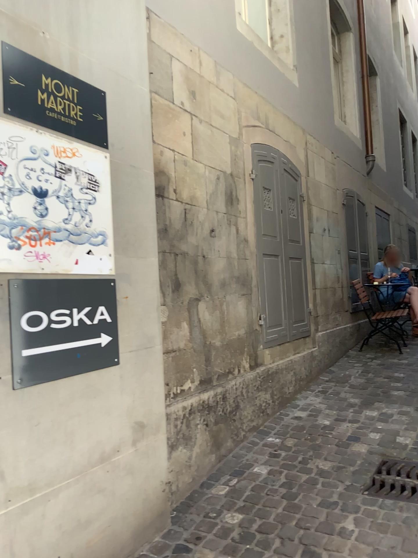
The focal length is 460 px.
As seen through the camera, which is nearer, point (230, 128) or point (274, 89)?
point (230, 128)

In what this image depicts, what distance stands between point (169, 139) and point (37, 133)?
1.11 meters

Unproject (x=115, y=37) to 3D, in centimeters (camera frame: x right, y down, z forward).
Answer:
(-47, -119, 230)

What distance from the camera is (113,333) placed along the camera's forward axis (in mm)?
2145

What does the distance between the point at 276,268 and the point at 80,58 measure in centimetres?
246

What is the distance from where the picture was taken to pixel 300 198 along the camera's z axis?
4.64 m

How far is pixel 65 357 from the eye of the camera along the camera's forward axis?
1.89 m

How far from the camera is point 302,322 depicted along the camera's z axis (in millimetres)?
4477

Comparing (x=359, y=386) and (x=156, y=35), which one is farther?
(x=359, y=386)

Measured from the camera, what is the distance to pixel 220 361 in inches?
124

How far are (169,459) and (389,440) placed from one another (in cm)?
156

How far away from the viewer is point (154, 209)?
2566mm

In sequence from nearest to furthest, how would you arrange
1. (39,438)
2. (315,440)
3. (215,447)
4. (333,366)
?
1. (39,438)
2. (215,447)
3. (315,440)
4. (333,366)

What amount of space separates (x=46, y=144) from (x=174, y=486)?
6.19 ft

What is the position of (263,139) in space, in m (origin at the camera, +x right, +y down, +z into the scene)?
(0.47, -1.20, 4.02)

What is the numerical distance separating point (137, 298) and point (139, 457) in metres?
0.77

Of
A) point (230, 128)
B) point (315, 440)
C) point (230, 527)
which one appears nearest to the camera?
point (230, 527)

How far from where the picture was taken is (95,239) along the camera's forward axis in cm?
208

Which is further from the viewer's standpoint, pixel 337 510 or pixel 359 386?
pixel 359 386

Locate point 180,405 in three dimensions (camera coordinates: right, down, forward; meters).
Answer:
(-0.17, 0.75, 2.71)

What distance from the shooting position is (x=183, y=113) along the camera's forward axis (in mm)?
2967

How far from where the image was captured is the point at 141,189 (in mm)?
2406

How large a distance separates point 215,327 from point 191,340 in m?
0.30
